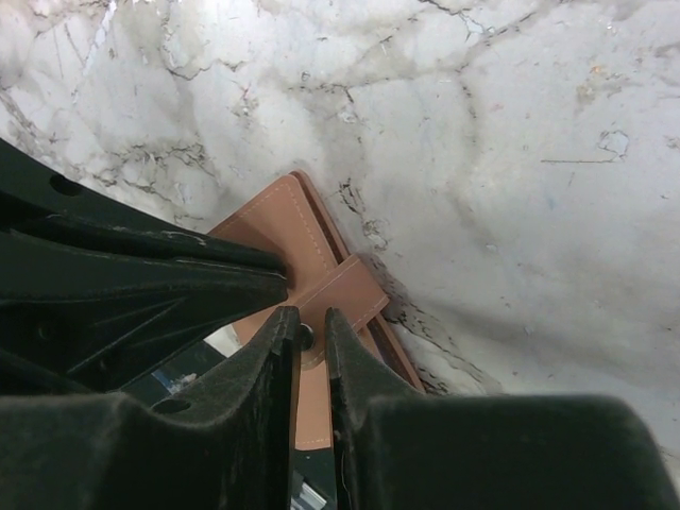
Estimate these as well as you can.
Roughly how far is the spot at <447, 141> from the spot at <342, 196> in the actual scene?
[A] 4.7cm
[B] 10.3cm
[A] 4.7cm

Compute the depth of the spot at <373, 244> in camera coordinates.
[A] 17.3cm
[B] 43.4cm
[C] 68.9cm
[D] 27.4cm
[A] 17.3cm

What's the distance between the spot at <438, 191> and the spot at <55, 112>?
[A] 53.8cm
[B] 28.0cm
[B] 28.0cm

